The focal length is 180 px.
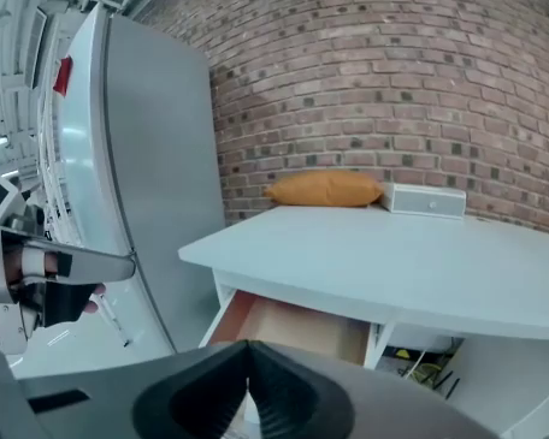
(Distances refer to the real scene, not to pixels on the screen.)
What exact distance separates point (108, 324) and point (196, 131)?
1.128m

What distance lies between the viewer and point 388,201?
54.2 cm

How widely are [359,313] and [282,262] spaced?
13.2 cm

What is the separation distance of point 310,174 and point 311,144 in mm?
193

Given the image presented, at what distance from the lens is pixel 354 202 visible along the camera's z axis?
1.868 ft

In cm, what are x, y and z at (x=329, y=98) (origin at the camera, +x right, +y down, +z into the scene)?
(21.8, -47.5, 66.0)

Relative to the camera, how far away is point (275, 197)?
2.164 ft

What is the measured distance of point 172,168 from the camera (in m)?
0.598

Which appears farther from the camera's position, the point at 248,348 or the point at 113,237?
the point at 113,237

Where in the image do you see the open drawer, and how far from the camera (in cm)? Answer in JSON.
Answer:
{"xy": [291, 328], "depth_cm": 37.1}

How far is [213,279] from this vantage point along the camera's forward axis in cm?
81.7

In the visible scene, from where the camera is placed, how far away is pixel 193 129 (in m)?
0.685

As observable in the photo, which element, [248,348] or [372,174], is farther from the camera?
[372,174]

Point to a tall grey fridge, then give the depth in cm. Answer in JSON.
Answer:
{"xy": [142, 182], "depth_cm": 48.4}

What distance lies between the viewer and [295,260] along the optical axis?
256mm

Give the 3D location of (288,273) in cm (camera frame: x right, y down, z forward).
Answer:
(1.8, 6.7, 22.0)

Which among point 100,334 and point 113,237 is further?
point 100,334

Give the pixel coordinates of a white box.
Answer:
(428, 200)

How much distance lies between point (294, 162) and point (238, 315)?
24.91 inches

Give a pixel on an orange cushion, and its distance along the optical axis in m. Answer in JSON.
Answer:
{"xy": [328, 189], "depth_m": 0.585}

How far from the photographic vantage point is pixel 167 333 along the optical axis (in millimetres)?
536
